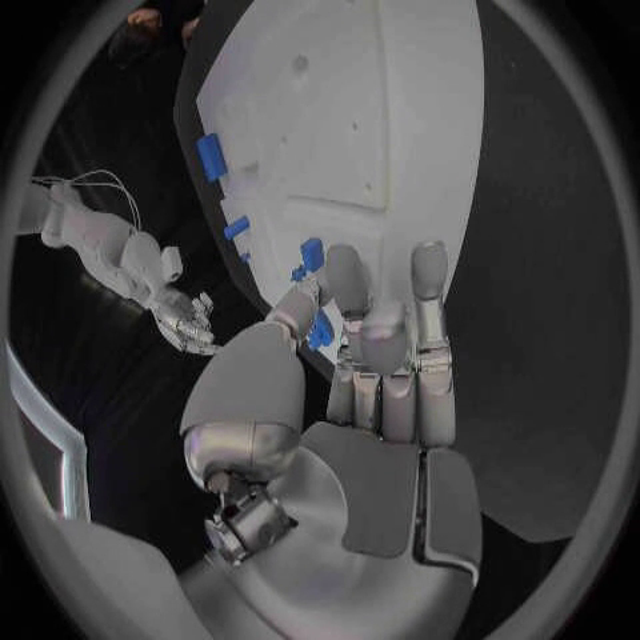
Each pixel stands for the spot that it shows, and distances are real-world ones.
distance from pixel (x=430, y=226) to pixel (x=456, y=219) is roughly 1.7 centimetres
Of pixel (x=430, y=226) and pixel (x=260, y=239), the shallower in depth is pixel (x=430, y=226).
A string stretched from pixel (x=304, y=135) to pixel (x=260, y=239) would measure 16.0 centimetres.
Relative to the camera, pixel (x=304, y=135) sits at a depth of 10.5 centimetres.
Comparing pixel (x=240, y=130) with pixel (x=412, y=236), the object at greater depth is pixel (x=240, y=130).
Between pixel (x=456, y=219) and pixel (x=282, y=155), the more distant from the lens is pixel (x=282, y=155).
